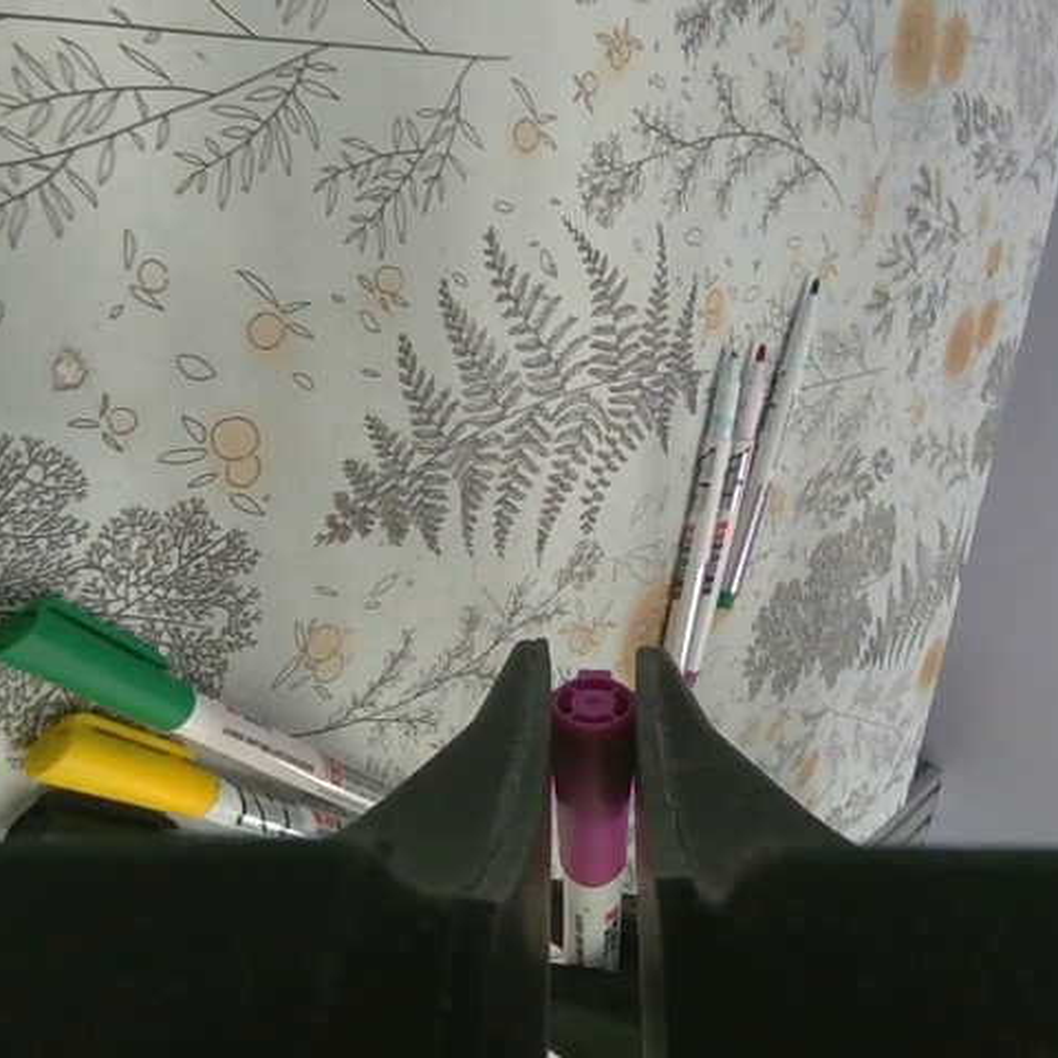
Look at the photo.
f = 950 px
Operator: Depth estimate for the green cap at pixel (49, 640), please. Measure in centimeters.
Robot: That's 17.5 centimeters.
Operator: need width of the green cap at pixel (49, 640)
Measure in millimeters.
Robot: 14 millimeters or so.
